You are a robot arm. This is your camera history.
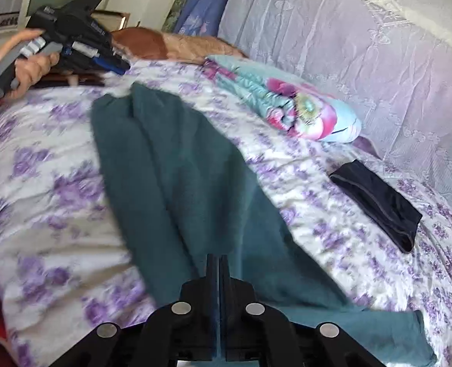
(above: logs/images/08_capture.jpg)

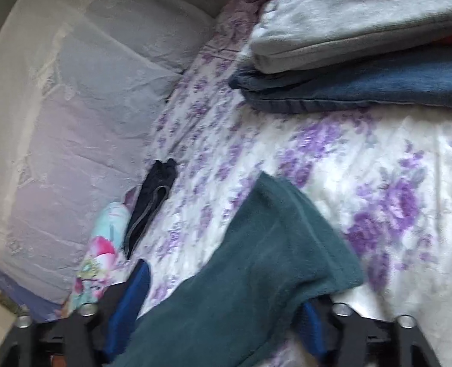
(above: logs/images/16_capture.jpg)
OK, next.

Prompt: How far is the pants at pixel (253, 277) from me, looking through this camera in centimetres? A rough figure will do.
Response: It's about 13 cm away.

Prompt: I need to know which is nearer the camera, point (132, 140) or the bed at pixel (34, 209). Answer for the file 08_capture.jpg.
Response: The bed at pixel (34, 209) is nearer.

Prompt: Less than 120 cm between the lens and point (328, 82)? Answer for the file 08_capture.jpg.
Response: yes

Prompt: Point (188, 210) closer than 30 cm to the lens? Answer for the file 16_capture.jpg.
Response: no

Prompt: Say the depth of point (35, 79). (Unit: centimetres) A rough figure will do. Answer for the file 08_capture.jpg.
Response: Roughly 22 cm from the viewpoint.

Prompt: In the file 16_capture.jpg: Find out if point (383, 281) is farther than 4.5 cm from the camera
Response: yes

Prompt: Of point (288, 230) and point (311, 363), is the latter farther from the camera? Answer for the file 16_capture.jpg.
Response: no

